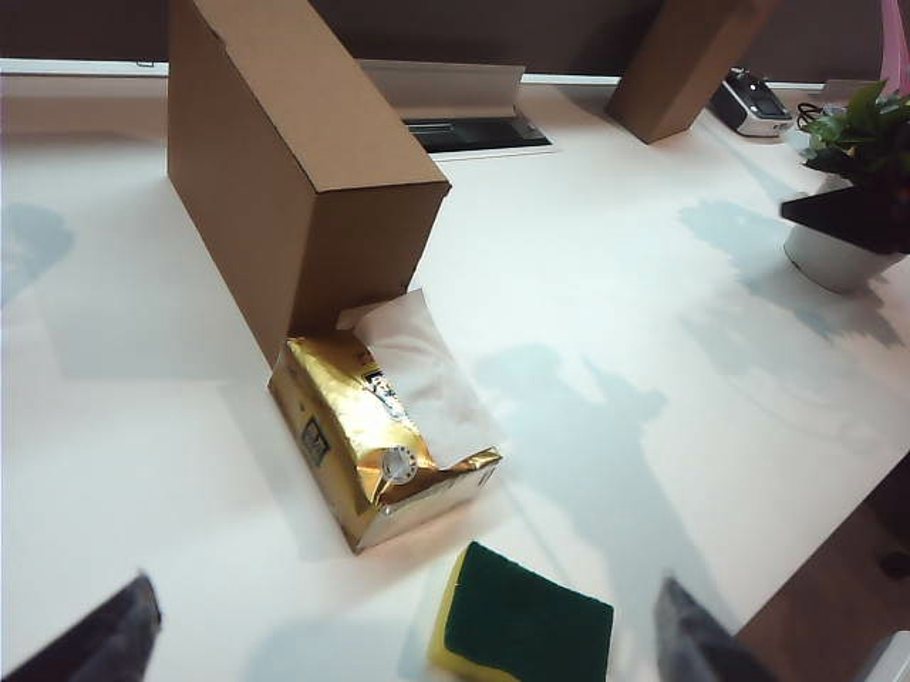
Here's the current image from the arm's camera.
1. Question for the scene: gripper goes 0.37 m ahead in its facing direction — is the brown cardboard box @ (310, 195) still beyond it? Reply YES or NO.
NO.
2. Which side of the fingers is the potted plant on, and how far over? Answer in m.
Right 0.264 m.
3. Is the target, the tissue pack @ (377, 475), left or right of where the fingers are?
Left.
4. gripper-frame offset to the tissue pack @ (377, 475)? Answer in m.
Left 0.046 m / down 0.174 m / forward 0.231 m.
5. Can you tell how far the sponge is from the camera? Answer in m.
Around 0.380 m.
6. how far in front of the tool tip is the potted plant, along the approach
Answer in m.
Around 0.355 m.
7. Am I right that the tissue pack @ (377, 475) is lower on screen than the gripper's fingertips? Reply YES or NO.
NO.
